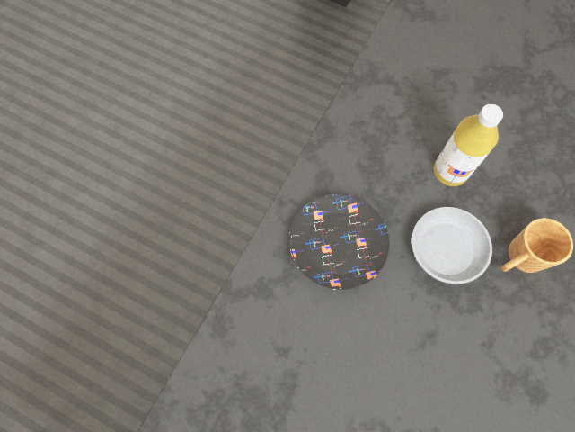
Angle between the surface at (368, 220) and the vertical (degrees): 66
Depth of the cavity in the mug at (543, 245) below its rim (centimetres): 7
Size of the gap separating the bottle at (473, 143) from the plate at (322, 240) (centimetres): 13
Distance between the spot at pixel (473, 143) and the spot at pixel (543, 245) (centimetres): 23
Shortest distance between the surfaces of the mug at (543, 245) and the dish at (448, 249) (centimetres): 2
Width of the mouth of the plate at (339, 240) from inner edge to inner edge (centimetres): 16
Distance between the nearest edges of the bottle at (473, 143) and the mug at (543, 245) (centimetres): 12
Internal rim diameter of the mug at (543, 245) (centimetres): 7
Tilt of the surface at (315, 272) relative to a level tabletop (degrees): 24
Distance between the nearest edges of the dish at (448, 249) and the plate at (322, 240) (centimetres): 3
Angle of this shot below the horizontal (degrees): 69
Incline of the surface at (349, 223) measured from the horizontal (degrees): 0
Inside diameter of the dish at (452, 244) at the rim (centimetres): 12
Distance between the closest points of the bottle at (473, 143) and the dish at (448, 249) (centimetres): 5
